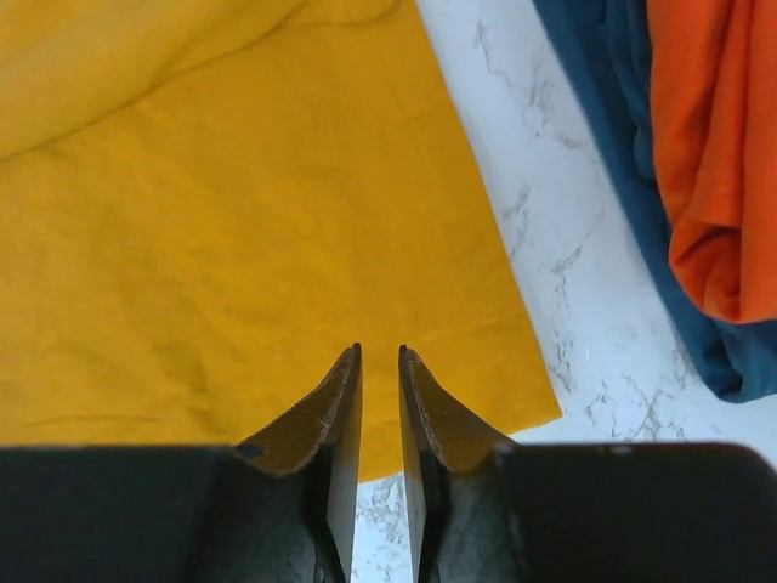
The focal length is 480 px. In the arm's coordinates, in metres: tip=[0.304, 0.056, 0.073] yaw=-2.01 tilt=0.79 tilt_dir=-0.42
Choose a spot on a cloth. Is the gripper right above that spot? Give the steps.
Cloth: at (240, 188)
Going straight down, the gripper lands at: (384, 329)
Gap right in the picture ≈ -0.061 m
Gap up in the picture ≈ 0.061 m
Picture right, in the arm's axes = (cos(yaw), sin(yaw)) = (cos(-2.01), sin(-2.01)) = (-0.425, -0.905)
Picture up, in the arm's axes = (-sin(yaw), cos(yaw)) = (0.905, -0.425)
Move = gap right × picture right + gap up × picture up = -0.061 × (-0.425, -0.905) + 0.061 × (0.905, -0.425) = (0.081, 0.029) m
Goal = tip + move = (0.304, 0.056) + (0.081, 0.029) = (0.385, 0.085) m
Length of the move = √(0.081² + 0.029²) = 0.086 m
Lined up (within 0.02 m)? 0.086 ≥ 0.02, so no
